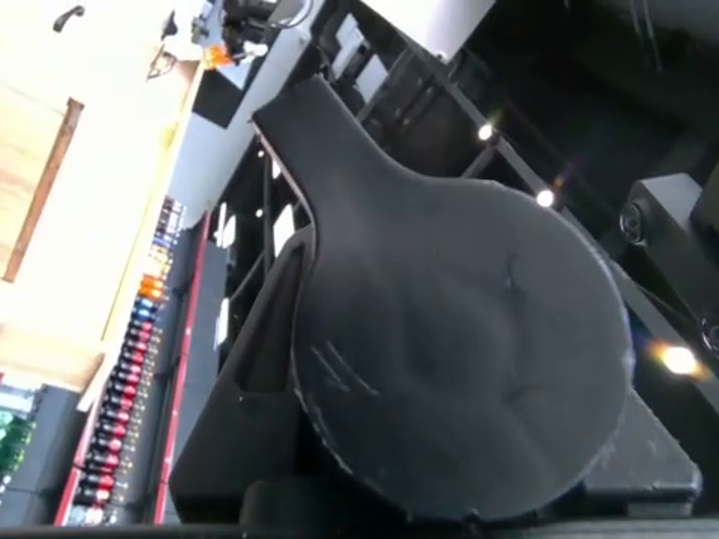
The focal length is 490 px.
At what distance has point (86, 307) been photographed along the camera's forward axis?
0.977 m

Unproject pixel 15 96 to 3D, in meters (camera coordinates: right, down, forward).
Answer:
(-0.422, -0.212, 0.578)

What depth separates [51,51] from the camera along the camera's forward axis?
1.994 ft

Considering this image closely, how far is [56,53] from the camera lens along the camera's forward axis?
2.013ft

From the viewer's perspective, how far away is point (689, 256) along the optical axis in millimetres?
192

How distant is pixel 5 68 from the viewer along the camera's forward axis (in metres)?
0.556

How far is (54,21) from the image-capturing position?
67.3 cm

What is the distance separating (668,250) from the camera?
203 mm

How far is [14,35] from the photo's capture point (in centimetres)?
57.9

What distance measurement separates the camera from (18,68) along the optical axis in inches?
22.07
